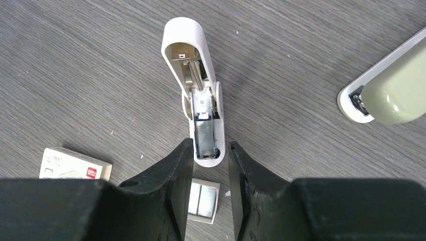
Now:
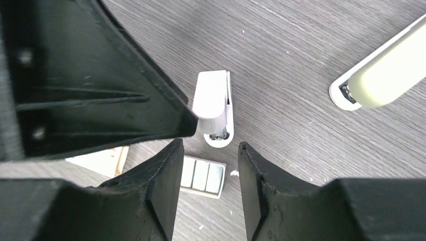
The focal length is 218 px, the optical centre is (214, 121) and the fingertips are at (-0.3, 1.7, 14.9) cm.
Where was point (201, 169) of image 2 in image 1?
[192, 191]
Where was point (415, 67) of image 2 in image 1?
out of view
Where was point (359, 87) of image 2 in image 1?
[381, 98]
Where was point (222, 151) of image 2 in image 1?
[215, 169]
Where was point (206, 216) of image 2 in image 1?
out of view
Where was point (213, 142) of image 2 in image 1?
[203, 161]
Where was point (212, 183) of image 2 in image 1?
[205, 206]
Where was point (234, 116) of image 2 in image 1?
[227, 130]
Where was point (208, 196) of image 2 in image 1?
[202, 221]
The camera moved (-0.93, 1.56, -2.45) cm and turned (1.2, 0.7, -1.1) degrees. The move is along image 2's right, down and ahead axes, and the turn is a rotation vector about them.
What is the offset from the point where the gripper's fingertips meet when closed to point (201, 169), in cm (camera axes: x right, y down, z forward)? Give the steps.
Same point in image 1: (192, 191)
Lens distortion: small
With the camera's turn undone = (192, 191) rotated by (-1.2, -0.7, 1.1) degrees = (188, 196)
Parallax in y = 196 − 169 = 27 px
Pixels from centre = 196 − 121 = 75 px
Depth = (focal length × move down − pixels from centre × move ahead) ÷ parallax = (218 × 1.56 − 75 × (-2.45)) ÷ 27 = (340.08 − (-183.75)) ÷ 27 = 523.83 ÷ 27 = 19.4 cm
Right of the camera = (x − centre x) × depth ÷ focal length = (201 − 214) × 19.4 ÷ 218 = -1.2 cm
Down from the camera = (y − centre y) × depth ÷ focal length = (169 − 121) × 19.4 ÷ 218 = 4.3 cm
From the fingertips = (right, down, depth) − fingertips = (-1.2, 4.3, 19.4) − (-0.3, 1.7, 14.9) = (-0.9, 2.6, 4.5) cm
Is that point where the fingertips would close? no
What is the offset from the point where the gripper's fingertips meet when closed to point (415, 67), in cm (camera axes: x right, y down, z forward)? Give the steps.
Same point in image 1: out of view, so can't triangulate
Depth ≈ 13.9 cm
Right of the camera ≈ 13.0 cm
Down from the camera ≈ -3.5 cm
From the fingertips = (right, down, depth) − fingertips = (13.0, -3.5, 13.9) − (-0.3, 1.7, 14.9) = (13.3, -5.2, -1.0) cm
Is that point where the fingertips would close? no
